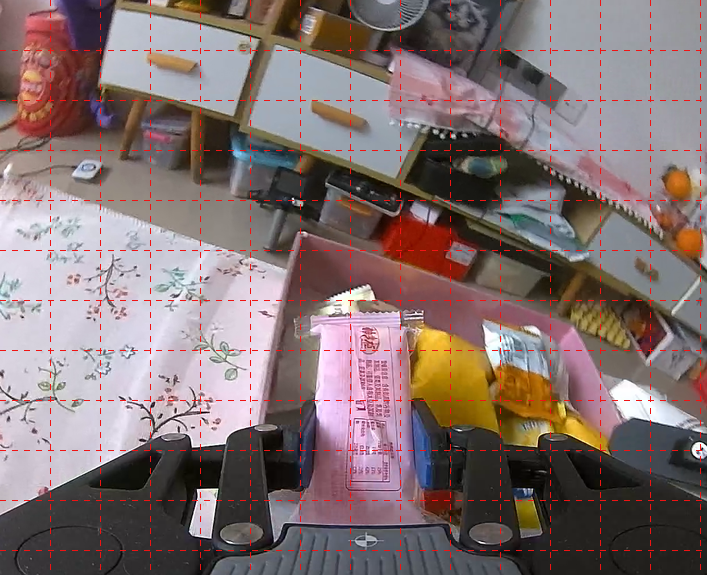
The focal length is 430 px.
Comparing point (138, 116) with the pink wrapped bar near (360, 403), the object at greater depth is point (138, 116).
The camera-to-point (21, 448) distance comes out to 5.6 inches.
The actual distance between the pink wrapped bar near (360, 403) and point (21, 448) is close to 6.4 inches.
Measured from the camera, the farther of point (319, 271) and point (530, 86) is point (530, 86).
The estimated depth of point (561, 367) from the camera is 11.1 inches.
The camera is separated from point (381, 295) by 12.2 inches.
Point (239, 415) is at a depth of 8.4 inches.
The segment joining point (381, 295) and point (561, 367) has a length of 5.7 inches.
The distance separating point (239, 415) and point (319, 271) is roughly 4.8 inches.
